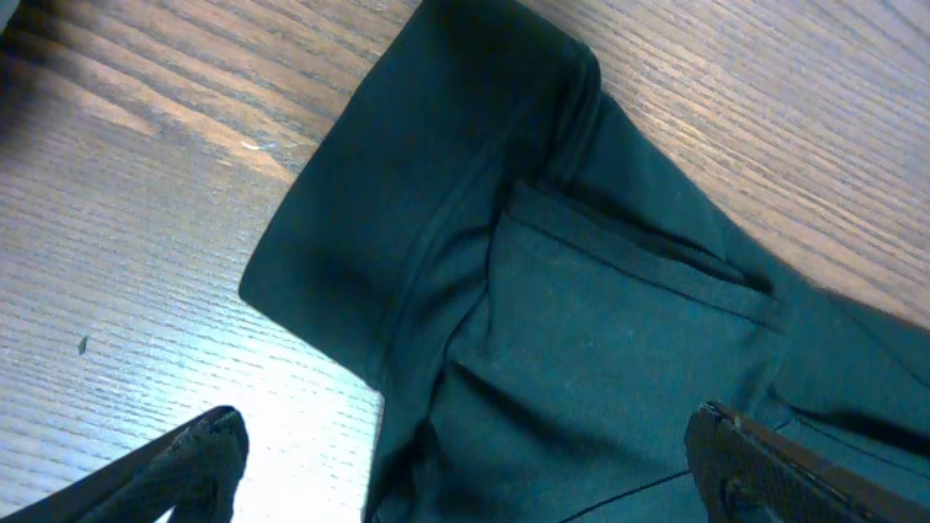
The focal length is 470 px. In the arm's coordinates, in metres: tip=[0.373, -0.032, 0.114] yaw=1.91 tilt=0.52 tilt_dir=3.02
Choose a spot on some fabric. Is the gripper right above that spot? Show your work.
Fabric: at (499, 256)
Spot straight below the gripper: (399, 337)
Offset right in the image ≈ 0.046 m
Offset up in the image ≈ 0.038 m
Image right, in the arm's axes = (cos(yaw), sin(yaw)) = (cos(1.91), sin(1.91)) = (-0.333, 0.943)
Image up, in the arm's axes = (-sin(yaw), cos(yaw)) = (-0.943, -0.333)
Move = offset right * image right + offset up * image up = 0.046 * (-0.333, 0.943) + 0.038 * (-0.943, -0.333) = (-0.051, 0.031) m
New position = tip + move = (0.373, -0.032) + (-0.051, 0.031) = (0.322, -0.001) m
Distance to move = sqrt((-0.051)^2 + 0.031^2) = 0.060 m
Lined up (within 0.02 m)? 0.060 >= 0.02, so no
